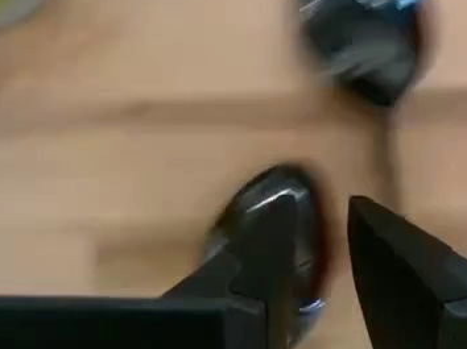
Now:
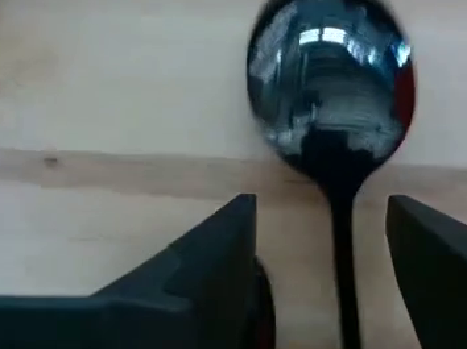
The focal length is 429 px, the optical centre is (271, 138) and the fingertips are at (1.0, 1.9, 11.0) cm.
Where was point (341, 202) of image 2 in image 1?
[377, 123]
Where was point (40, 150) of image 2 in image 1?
[126, 101]
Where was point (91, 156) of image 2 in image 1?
[169, 102]
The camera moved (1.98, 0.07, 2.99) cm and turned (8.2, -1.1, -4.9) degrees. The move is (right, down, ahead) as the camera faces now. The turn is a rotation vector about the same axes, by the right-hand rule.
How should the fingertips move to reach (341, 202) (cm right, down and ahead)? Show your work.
In image 1: (377, 123)
Lens distortion: small
With the camera's turn undone = (377, 123) rotated by (-8.2, 1.1, 4.9) degrees = (385, 194)
Parallax in x = 385 - 341 = 44 px
Pixels from centre = 385 - 271 = 114 px
Depth = (focal length * move right - pixels from centre * move ahead) / parallax = (429 * 1.98 - 114 * 2.99) / 44 = (849.42 - 340.86) / 44 = 508.56 / 44 = 11.6 cm
Right of the camera = (x - centre x) * depth / focal length = (341 - 271) * 11.6 / 429 = 1.9 cm
Down from the camera = (y - centre y) * depth / focal length = (202 - 138) * 11.6 / 429 = 1.7 cm
Offset = (right, down, depth) - fingertips = (1.9, 1.7, 11.6) - (1.0, 1.9, 11.0) = (0.9, -0.2, 0.6) cm
Between the fingers? maybe
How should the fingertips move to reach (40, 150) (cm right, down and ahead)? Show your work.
In image 1: (126, 101)
Lens distortion: small
With the camera's turn undone = (126, 101) rotated by (-8.2, 1.1, 4.9) degrees = (137, 151)
Parallax in x = 137 - 40 = 97 px
Pixels from centre = 137 - 271 = -134 px
Depth = (focal length * move right - pixels from centre * move ahead) / parallax = (429 * 1.98 - (-134) * 2.99) / 97 = (849.42 - (-400.66)) / 97 = 1250.08 / 97 = 12.9 cm
Right of the camera = (x - centre x) * depth / focal length = (40 - 271) * 12.9 / 429 = -6.9 cm
Down from the camera = (y - centre y) * depth / focal length = (150 - 138) * 12.9 / 429 = 0.4 cm
Offset = (right, down, depth) - fingertips = (-6.9, 0.4, 12.9) - (1.0, 1.9, 11.0) = (-7.9, -1.5, 1.9) cm
Between the fingers? no
